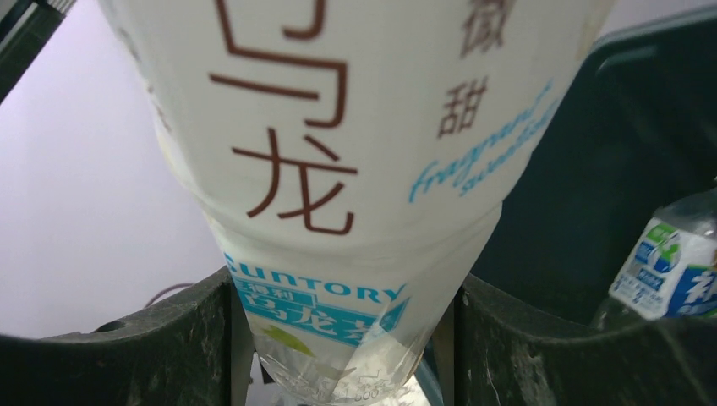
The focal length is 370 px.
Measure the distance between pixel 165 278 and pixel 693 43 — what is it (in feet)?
3.314

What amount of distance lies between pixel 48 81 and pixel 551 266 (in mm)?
1005

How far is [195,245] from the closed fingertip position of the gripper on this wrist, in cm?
87.6

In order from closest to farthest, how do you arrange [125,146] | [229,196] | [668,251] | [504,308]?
[229,196]
[504,308]
[668,251]
[125,146]

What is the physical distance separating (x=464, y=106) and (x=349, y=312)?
52 mm

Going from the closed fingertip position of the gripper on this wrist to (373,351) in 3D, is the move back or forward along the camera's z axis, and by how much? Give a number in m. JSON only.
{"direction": "back", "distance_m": 0.053}

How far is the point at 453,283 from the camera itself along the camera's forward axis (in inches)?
3.42

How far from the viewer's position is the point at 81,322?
85.6 cm

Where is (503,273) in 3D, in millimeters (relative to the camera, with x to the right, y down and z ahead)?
(113, 54, 289)

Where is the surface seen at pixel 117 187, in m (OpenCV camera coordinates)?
(-0.562, -0.042, 0.838)

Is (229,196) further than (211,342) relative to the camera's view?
No

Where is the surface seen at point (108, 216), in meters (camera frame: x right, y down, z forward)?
(-0.584, 0.026, 0.839)

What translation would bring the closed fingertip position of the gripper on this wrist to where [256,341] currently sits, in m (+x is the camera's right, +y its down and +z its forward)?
(-0.024, 0.022, -0.041)

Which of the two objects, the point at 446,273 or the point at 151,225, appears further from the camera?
the point at 151,225

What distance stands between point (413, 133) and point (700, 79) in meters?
0.292

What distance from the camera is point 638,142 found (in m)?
0.284

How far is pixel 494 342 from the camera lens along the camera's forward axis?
68 mm

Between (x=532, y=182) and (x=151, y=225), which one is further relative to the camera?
(x=151, y=225)

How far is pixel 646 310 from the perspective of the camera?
265 millimetres

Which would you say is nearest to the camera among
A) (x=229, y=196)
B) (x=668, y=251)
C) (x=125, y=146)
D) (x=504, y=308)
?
(x=229, y=196)

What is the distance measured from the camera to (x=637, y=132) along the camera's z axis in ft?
0.925

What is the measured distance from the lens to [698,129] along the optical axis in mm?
266

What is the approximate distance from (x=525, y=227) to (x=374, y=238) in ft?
0.841

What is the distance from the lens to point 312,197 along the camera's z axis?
2.25 inches

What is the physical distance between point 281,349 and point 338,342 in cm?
2.1

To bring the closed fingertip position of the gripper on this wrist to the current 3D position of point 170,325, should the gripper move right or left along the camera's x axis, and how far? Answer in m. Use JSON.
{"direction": "left", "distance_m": 0.031}

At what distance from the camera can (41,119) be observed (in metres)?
0.772
